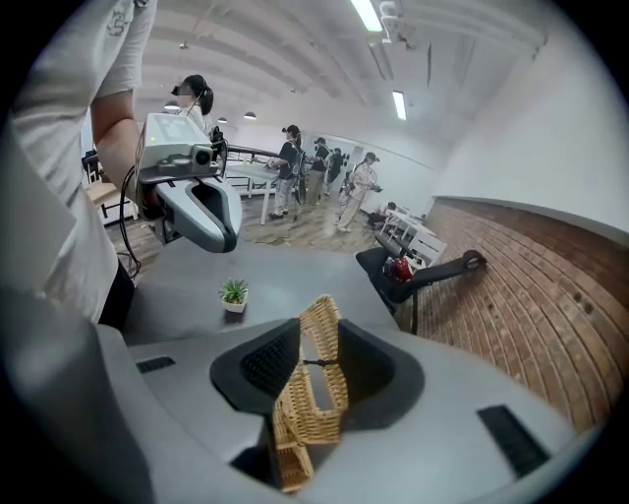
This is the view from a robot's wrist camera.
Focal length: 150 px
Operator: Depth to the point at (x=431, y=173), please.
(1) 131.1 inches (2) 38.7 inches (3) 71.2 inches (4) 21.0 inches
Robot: 1
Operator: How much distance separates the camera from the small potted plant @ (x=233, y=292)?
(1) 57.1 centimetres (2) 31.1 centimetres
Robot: 2
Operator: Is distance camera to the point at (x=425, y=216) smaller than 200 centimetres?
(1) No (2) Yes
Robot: 1
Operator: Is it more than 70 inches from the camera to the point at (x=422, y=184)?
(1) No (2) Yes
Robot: 2
